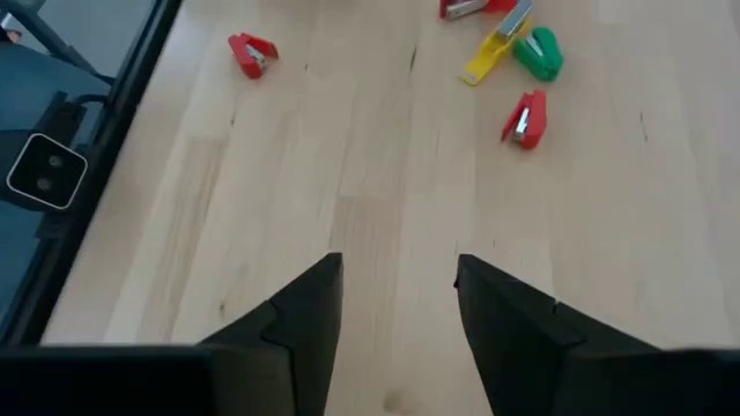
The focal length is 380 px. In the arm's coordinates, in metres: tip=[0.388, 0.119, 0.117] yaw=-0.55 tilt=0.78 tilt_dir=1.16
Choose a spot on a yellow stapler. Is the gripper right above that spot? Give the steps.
Yellow stapler: pixel (497, 45)
Spot straight below the gripper: (415, 323)
Offset right in the image ≈ 0.072 m
Offset up in the image ≈ 0.207 m
Image right, in the arm's axes = (cos(yaw), sin(yaw)) = (cos(-0.55), sin(-0.55)) = (0.853, -0.523)
Image up, in the arm's axes = (-sin(yaw), cos(yaw)) = (0.523, 0.853)
Move = offset right * image right + offset up * image up = 0.072 * (0.853, -0.523) + 0.207 * (0.523, 0.853) = (0.170, 0.139) m
Goal = tip + move = (0.388, 0.119) + (0.170, 0.139) = (0.558, 0.258) m
Length of the move = sqrt(0.170^2 + 0.139^2) = 0.220 m
Lined up (within 0.02 m)? 0.220 >= 0.02, so no
